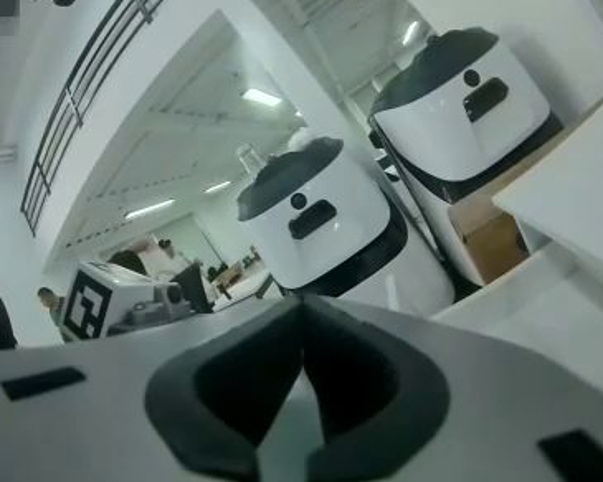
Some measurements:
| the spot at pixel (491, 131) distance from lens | 0.6 m |
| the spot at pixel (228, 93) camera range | 2.8 m |
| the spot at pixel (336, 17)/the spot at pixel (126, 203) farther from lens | the spot at pixel (126, 203) |
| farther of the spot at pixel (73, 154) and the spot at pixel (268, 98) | the spot at pixel (268, 98) |
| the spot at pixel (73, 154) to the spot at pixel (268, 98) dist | 2.6 m |
